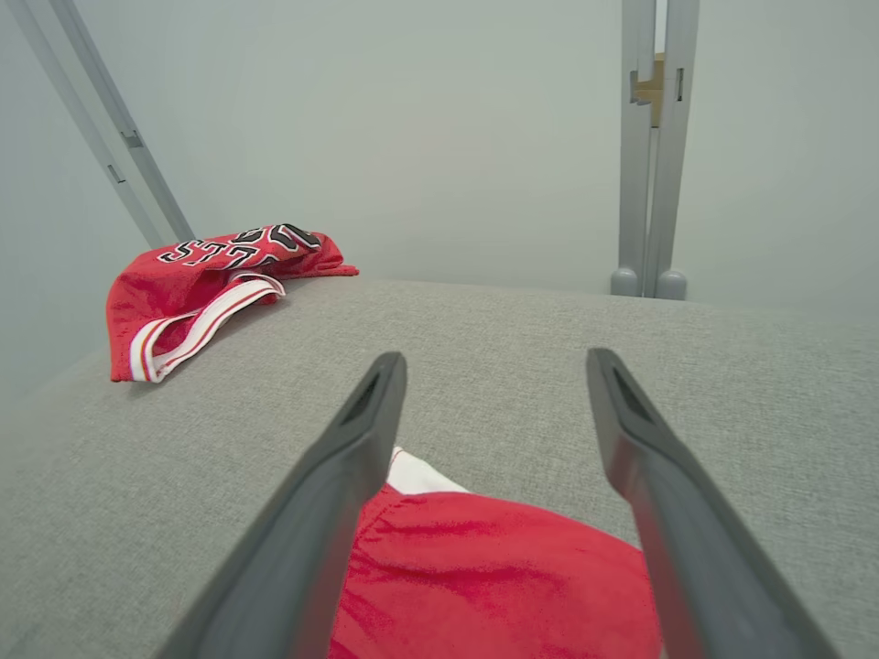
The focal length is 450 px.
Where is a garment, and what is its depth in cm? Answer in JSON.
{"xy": [192, 280], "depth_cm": 42.1}
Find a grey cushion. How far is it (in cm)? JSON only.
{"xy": [872, 433], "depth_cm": 23.8}
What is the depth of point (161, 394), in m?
0.37
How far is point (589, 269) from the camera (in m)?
0.70
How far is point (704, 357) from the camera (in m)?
0.31
